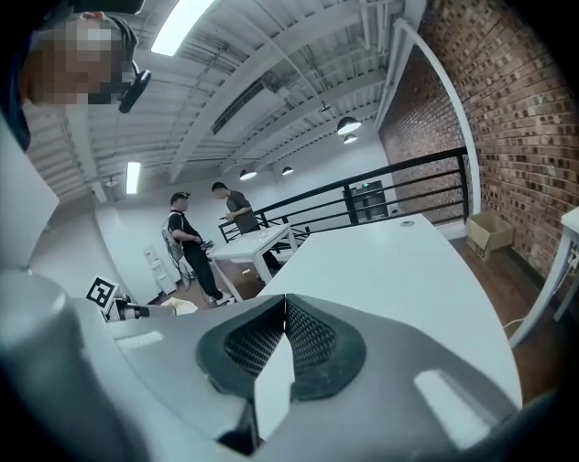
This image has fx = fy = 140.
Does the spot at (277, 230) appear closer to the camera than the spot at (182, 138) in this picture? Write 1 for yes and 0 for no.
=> 1
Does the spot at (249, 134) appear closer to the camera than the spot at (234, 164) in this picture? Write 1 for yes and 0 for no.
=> 1
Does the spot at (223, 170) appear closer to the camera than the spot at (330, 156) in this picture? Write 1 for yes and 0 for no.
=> 1
